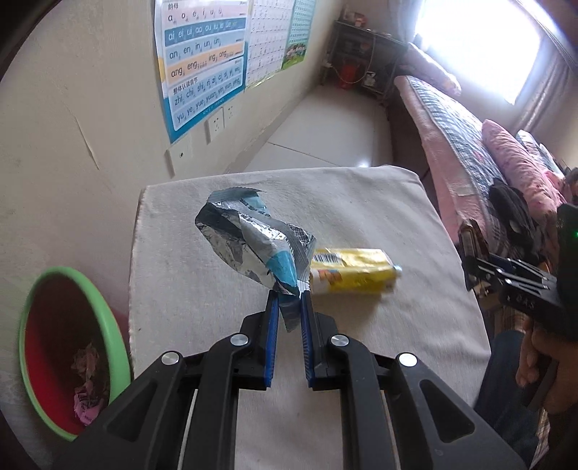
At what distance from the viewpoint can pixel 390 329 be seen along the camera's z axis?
0.25 m

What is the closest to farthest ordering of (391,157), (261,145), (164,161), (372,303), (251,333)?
(251,333) < (372,303) < (164,161) < (261,145) < (391,157)

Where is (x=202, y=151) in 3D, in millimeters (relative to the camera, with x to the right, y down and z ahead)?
(-268, -280, 600)

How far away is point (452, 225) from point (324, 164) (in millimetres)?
776

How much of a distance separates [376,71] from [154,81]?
218.6 centimetres

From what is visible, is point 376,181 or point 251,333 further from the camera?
point 376,181

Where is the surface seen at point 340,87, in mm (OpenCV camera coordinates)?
(501, -1537, 1762)

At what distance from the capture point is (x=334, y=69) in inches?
64.06

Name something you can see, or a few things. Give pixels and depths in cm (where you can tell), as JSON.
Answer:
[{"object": "green-rimmed red basin", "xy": [54, 347]}, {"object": "dark shelf", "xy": [365, 58]}, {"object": "bed", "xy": [469, 144]}, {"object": "yellow tissue packet", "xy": [352, 271], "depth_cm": 22.6}, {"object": "white cloth-covered table", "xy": [379, 202], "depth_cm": 36.2}]

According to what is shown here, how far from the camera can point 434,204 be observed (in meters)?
0.58

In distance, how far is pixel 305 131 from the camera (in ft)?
4.04

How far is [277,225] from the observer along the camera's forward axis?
13.5 centimetres

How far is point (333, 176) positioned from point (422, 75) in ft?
6.25

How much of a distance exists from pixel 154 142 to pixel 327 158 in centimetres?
91.7

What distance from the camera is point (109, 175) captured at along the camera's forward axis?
0.990 ft

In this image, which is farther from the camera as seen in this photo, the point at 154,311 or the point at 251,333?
the point at 154,311

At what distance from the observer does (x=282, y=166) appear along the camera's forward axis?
1032mm

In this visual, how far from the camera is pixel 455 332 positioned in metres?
0.26
